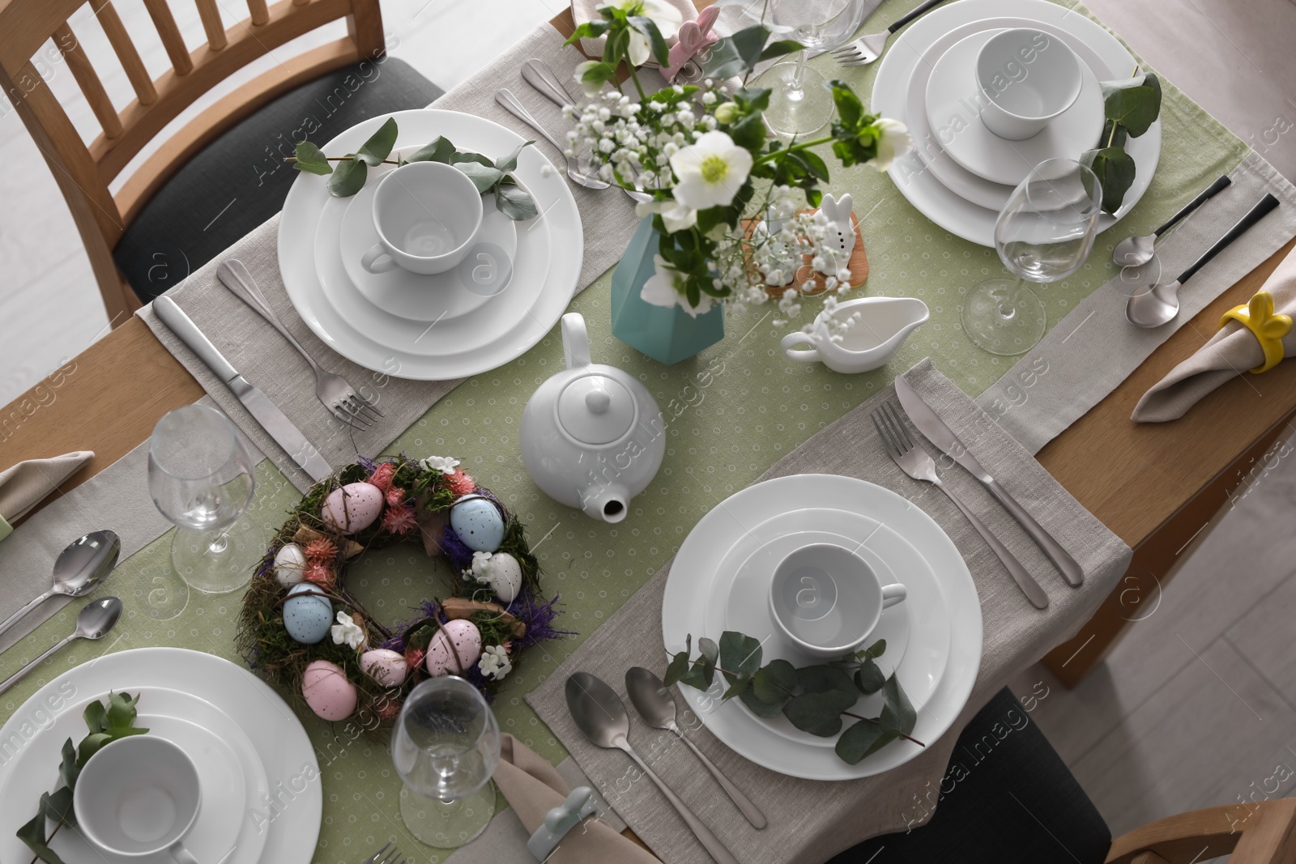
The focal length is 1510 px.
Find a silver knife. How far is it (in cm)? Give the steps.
Location: (982, 474)
Endpoints: (896, 378), (1082, 583)
Apparent span = √((1082 − 896)² + (583 − 378)²) = 277 px
Real span ≈ 23.6 cm
Distance from the camera = focal length × real span / apparent span = 1510 × 23.6 / 277 = 128.6 cm
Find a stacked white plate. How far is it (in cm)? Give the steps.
Location: (907, 627)
Endpoints: (679, 552), (975, 669)
Apparent span = √((975 − 679)² + (669 − 552)²) = 318 px
Real span ≈ 25.9 cm
Distance from the camera = focal length × real span / apparent span = 1510 × 25.9 / 318 = 123.0 cm
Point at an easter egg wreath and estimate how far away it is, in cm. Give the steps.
Location: (371, 649)
Endpoints: (239, 639), (529, 548)
Apparent span = √((529 − 239)² + (639 − 548)²) = 304 px
Real span ≈ 24.0 cm
Distance from the camera = focal length × real span / apparent span = 1510 × 24.0 / 304 = 119.2 cm
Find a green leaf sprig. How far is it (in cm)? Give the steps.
Location: (803, 691)
Endpoints: (673, 657), (914, 721)
Apparent span = √((914 − 673)² + (721 − 657)²) = 249 px
Real span ≈ 19.5 cm
Distance from the camera = focal length × real span / apparent span = 1510 × 19.5 / 249 = 118.3 cm
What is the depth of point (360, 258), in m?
1.30
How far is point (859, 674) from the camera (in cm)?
118.2
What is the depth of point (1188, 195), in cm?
138.1
